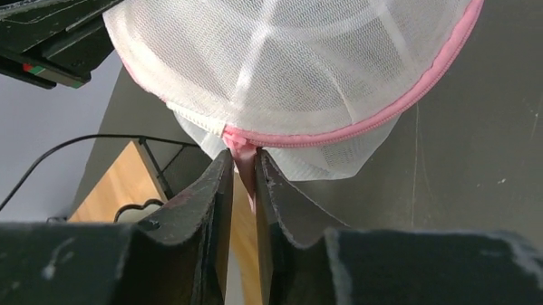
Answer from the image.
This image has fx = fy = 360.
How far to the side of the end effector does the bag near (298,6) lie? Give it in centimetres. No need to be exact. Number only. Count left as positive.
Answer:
-2
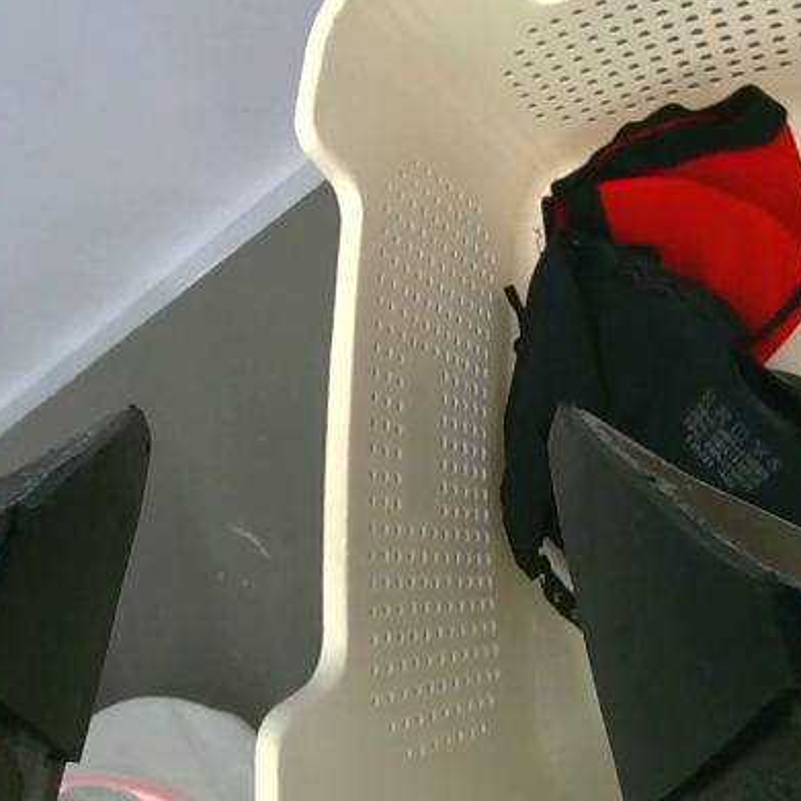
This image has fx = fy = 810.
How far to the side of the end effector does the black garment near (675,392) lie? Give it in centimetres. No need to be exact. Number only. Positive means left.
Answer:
-14
